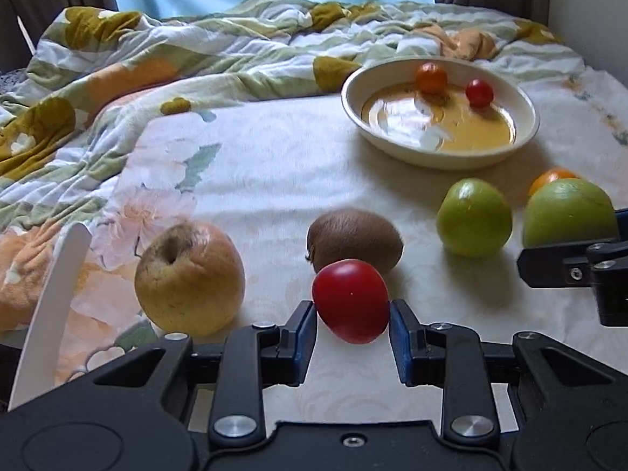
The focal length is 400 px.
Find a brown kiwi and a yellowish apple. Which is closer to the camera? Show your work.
Brown kiwi: at (356, 242), depth ~ 24.6 cm
Yellowish apple: at (189, 277), depth ~ 20.2 cm
Comparison: 20.2 < 24.6
Closer: yellowish apple
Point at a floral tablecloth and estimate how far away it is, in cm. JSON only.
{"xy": [267, 172], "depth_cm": 34.8}
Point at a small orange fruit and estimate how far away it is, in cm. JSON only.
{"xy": [432, 78], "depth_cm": 41.4}
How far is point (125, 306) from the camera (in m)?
0.25
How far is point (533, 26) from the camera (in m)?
1.10
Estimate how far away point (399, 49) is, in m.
0.85
